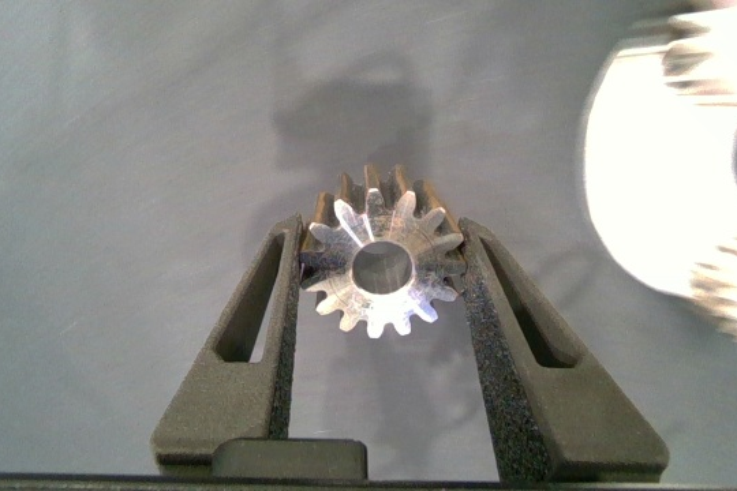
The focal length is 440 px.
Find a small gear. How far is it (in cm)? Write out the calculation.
Position in the image: (382, 261)
Edge pixels: (322, 293), (444, 210)
Apparent span = sqrt((444 - 322)^2 + (293 - 210)^2) = 148 px
Actual span: about 3.7 cm
Depth = focal length * actual span / apparent span = 440 * 3.7 / 148 = 11.0 cm
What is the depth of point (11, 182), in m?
0.183
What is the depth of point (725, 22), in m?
0.165
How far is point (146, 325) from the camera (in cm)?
20.1
